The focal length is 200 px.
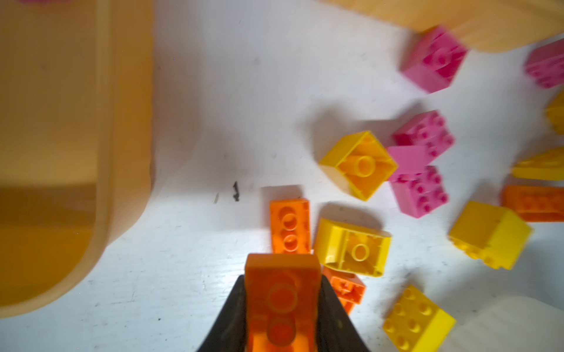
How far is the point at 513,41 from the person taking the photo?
0.153m

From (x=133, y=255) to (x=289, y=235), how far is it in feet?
0.406

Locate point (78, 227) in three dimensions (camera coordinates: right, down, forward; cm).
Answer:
(-14.7, 3.8, 14.4)

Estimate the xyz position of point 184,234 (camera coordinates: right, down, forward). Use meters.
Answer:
(-0.078, 0.047, 0.159)

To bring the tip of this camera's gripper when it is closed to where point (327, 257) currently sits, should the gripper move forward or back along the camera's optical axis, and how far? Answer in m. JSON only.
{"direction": "forward", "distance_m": 0.063}

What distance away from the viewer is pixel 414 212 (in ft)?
0.538

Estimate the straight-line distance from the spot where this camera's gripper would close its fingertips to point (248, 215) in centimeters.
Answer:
7.8

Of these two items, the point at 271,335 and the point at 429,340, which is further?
the point at 429,340

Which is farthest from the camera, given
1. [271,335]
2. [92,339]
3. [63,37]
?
[92,339]

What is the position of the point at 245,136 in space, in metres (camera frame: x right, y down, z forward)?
(-0.029, -0.026, 0.160)

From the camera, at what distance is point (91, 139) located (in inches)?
5.57

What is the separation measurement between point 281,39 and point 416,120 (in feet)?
0.420

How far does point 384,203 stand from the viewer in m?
0.180

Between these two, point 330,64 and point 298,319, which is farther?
point 330,64

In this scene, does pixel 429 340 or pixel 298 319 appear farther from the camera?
pixel 429 340

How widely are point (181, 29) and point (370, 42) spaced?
15.2 cm

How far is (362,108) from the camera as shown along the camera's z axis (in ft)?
0.561

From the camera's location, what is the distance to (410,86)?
0.175 metres

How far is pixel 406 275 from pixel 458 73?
0.181 metres

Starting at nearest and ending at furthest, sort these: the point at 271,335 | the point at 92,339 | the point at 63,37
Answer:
the point at 271,335 → the point at 63,37 → the point at 92,339

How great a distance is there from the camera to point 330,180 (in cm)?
17.2

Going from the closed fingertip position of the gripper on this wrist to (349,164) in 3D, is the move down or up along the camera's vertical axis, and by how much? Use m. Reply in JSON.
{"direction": "up", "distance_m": 0.056}

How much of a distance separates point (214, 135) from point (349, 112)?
114 millimetres

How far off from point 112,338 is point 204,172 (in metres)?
0.144

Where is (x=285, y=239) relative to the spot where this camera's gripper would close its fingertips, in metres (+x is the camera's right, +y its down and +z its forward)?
(0.004, 0.000, 0.064)

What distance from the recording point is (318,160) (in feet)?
0.556

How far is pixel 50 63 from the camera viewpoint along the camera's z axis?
0.134 m
